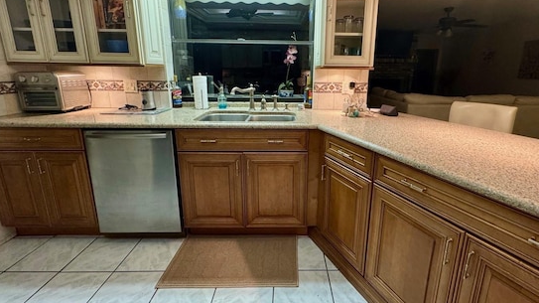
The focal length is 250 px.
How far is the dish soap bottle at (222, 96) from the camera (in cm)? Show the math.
Endpoints: (221, 83), (222, 109)
Actual size ≈ 25.0 cm
Size in pixels = sqrt((222 - 221)^2 + (109 - 83)^2) = 26 px
Distance = focal length * actual size / size in pixels = 250 * 25.0 / 26 = 240.4 cm
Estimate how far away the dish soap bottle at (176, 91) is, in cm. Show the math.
Endpoints: (174, 75), (177, 107)
Actual size ≈ 31.6 cm
Size in pixels = sqrt((177 - 174)^2 + (107 - 75)^2) = 32 px
Distance = focal length * actual size / size in pixels = 250 * 31.6 / 32 = 246.9 cm
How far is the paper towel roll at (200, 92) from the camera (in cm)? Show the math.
Endpoints: (199, 74), (201, 109)
Actual size ≈ 33.1 cm
Size in pixels = sqrt((201 - 199)^2 + (109 - 74)^2) = 35 px
Distance = focal length * actual size / size in pixels = 250 * 33.1 / 35 = 236.4 cm
